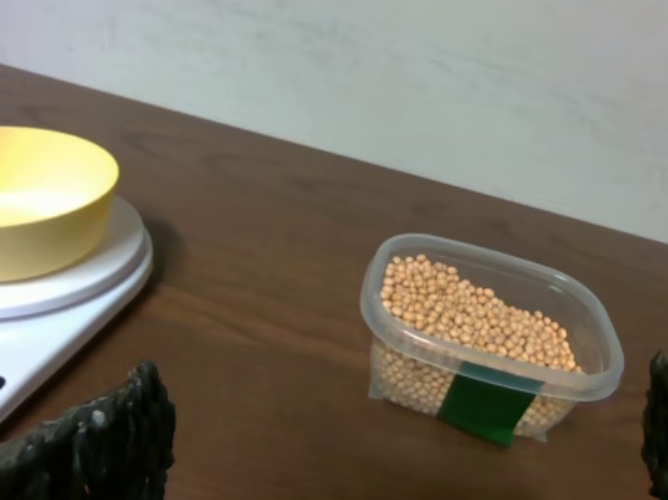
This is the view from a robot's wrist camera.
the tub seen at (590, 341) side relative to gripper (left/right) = right
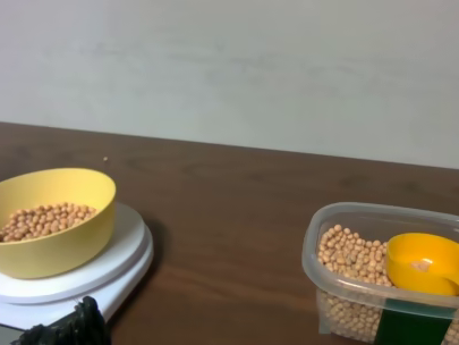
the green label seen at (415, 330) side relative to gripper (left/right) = right
